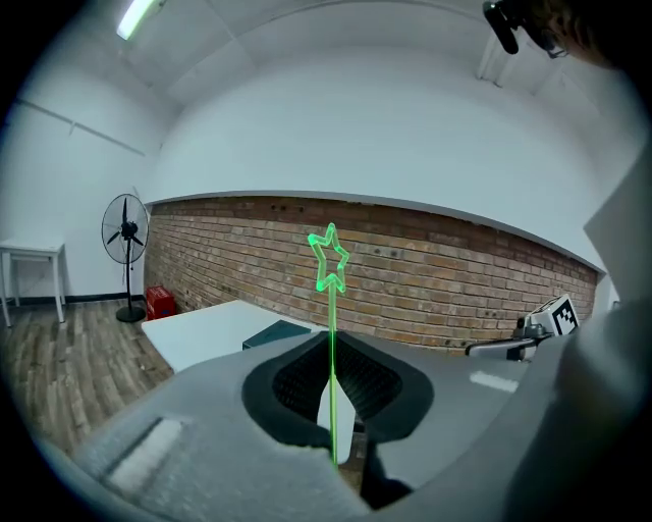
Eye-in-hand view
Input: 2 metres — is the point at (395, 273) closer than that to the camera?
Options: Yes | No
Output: Yes
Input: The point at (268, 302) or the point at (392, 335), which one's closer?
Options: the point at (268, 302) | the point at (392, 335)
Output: the point at (392, 335)
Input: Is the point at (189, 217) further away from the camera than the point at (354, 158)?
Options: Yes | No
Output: Yes
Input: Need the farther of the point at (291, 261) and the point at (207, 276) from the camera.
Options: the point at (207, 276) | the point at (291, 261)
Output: the point at (207, 276)
